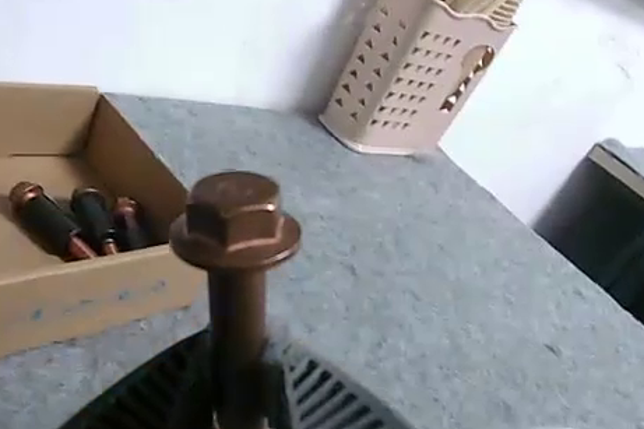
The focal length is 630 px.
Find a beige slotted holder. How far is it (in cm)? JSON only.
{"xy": [421, 56], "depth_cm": 58.8}
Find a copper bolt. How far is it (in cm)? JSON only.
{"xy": [232, 234], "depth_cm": 9.8}
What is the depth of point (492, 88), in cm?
79.3
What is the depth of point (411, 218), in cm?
56.6
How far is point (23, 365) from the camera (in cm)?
28.3
